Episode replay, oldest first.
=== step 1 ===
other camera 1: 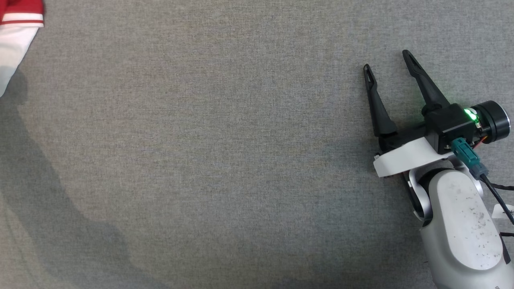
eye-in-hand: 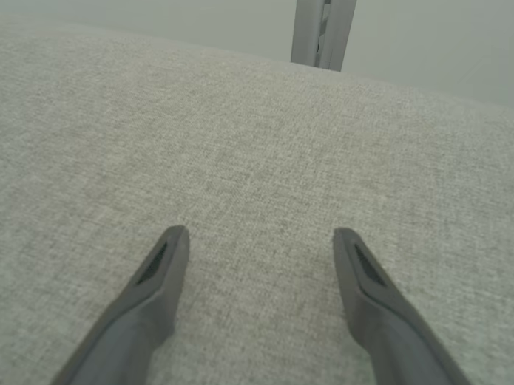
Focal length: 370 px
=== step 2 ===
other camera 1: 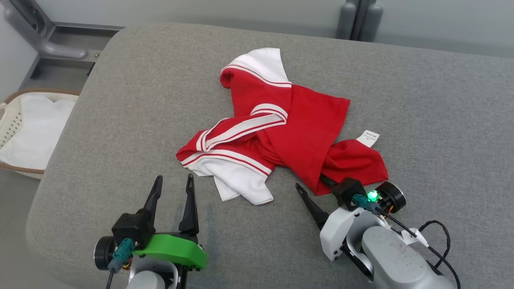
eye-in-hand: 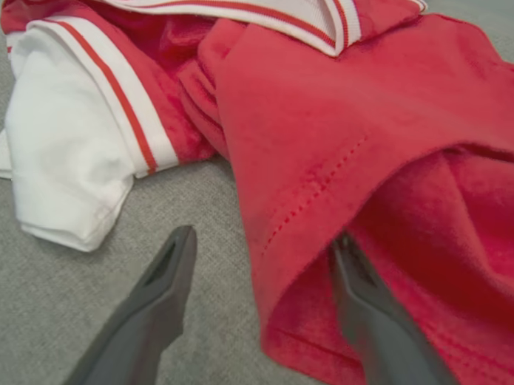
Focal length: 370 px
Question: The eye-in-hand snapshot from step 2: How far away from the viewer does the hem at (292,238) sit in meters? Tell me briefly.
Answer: Maybe 0.094m.

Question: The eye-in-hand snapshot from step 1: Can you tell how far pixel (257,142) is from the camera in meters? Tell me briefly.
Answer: 0.155m.

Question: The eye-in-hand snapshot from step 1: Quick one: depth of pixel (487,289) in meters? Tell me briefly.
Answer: Roughly 0.107m.

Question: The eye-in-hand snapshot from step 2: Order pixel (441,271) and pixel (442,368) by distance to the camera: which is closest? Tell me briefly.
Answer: Pixel (442,368), I think.

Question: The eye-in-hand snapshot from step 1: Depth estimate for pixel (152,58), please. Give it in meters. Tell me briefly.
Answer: Around 0.219m.

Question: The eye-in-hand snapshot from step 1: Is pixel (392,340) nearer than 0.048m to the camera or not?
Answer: No.

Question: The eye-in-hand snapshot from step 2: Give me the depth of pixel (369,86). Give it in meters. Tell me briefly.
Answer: Approximately 0.146m.

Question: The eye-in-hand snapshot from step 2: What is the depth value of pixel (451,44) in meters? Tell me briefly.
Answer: Roughly 0.191m from the viewpoint.

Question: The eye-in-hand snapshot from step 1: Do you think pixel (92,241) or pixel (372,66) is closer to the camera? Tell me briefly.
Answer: Pretty sure it's pixel (92,241).

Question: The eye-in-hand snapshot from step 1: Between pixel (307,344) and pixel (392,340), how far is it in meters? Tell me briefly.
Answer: I get 0.025m.

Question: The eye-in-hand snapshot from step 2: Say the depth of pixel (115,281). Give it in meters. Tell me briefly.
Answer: Pixel (115,281) sits about 0.125m away.

